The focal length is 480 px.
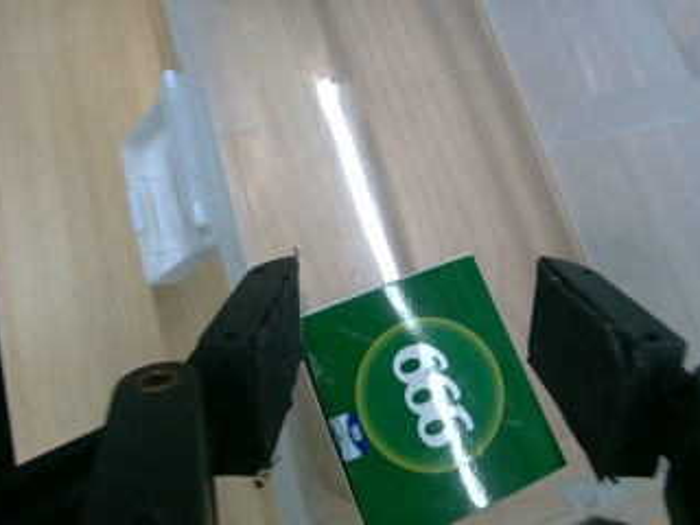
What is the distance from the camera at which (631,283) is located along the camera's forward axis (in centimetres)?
27.0

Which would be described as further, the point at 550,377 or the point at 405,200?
the point at 405,200

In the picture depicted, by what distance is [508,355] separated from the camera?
173mm

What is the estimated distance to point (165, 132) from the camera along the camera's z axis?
20.1 centimetres

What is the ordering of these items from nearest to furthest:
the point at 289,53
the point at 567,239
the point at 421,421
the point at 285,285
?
the point at 285,285
the point at 421,421
the point at 567,239
the point at 289,53

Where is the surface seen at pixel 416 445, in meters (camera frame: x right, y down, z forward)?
(0.023, 0.063, 0.164)

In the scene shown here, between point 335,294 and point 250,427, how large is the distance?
0.18m

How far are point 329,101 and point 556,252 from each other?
16.3cm

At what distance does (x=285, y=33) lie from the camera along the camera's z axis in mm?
299

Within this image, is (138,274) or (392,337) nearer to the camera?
(392,337)

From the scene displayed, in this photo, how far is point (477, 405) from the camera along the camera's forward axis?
16.8 cm

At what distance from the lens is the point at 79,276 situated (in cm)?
25.1

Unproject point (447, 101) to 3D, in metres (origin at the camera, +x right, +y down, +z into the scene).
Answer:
(0.061, -0.101, 0.294)

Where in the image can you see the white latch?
(169, 182)

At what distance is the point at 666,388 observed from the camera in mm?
67

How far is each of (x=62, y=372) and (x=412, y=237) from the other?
0.624ft

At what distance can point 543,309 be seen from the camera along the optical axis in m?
0.09

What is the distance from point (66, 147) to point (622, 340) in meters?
0.29
